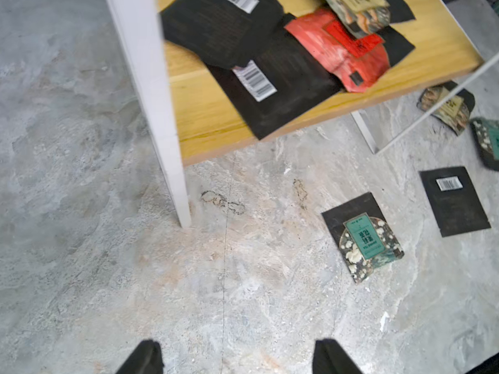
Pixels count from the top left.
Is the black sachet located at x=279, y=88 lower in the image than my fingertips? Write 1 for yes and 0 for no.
0.
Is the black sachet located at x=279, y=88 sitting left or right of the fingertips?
Right.
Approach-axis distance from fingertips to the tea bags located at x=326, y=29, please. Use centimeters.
18.4 cm.
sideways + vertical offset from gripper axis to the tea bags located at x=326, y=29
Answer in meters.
Right 0.069 m and up 0.099 m.
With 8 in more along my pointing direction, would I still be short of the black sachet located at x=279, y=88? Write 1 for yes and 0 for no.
0
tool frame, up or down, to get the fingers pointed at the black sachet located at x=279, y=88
Up.
